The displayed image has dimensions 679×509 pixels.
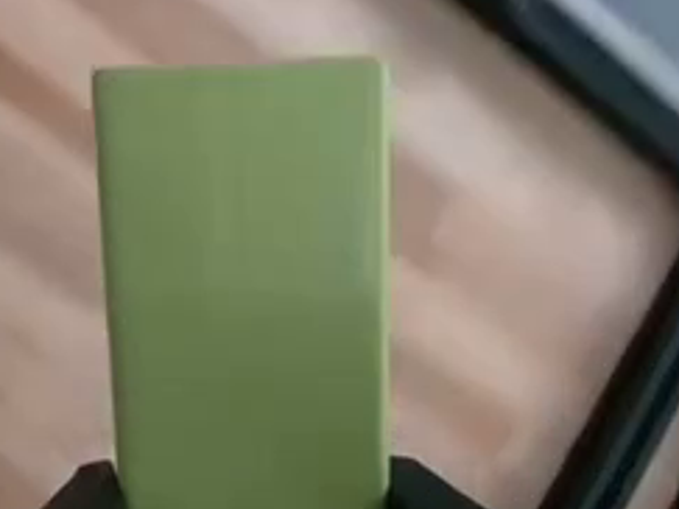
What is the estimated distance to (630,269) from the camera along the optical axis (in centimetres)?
41.4

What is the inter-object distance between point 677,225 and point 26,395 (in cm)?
28.6

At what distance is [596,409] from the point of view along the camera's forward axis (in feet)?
1.314

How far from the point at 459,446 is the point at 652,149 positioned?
0.491 ft

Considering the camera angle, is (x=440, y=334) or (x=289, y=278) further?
(x=440, y=334)

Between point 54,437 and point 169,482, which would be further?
point 54,437

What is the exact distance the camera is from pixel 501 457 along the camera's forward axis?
379 millimetres

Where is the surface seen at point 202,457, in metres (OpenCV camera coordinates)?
(-0.014, 0.021, 0.094)

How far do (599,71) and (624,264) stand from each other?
80 mm

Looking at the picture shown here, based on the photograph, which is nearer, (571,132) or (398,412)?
(398,412)

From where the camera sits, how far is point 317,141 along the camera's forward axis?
94mm

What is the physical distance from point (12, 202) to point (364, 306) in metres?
0.241

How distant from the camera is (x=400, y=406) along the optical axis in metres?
0.362

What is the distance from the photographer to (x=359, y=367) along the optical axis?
0.316ft

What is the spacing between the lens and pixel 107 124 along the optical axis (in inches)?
3.58

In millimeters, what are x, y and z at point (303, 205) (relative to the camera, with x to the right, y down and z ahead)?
(-4, -5, 94)

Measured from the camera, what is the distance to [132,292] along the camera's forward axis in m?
0.092
